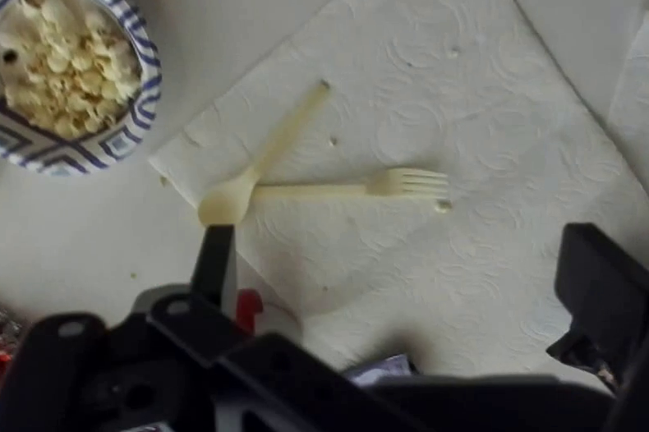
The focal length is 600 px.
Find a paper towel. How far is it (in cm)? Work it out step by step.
Pixel: (403, 278)
Edges: (292, 309), (564, 80)
Span in pixels = √((564 − 292)² + (309 − 80)²) = 356 px
True span ≈ 27.9 cm
Distance from the camera = focal length × true span ÷ span in pixels = 600 × 27.9 ÷ 356 = 47.0 cm
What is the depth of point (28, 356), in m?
0.10
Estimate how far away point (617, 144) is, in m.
0.45
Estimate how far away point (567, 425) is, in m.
0.09
